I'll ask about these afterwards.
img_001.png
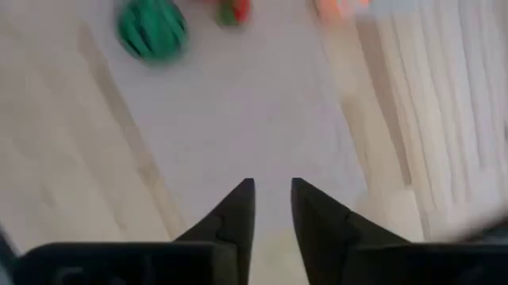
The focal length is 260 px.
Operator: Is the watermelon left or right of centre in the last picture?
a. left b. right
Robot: a.
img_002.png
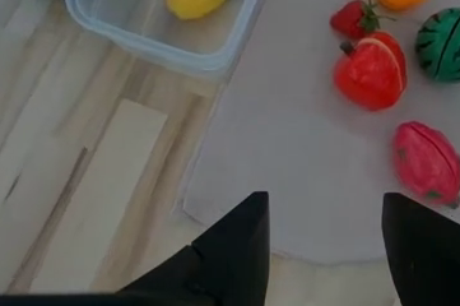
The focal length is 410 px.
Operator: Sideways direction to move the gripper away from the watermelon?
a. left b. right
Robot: a.
